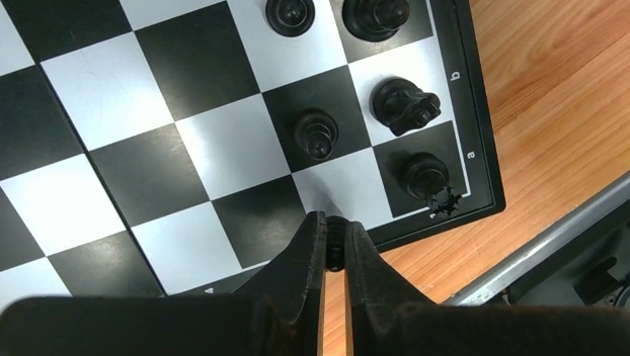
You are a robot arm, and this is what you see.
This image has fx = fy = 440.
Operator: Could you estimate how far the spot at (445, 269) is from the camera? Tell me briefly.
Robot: Looks like 20.3 cm.
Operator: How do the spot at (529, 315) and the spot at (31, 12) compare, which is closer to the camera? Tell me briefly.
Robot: The spot at (529, 315), it seems.
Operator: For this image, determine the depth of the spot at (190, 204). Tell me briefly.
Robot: Its depth is about 16.4 cm.
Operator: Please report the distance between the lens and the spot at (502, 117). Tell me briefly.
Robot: Close to 17.9 cm.
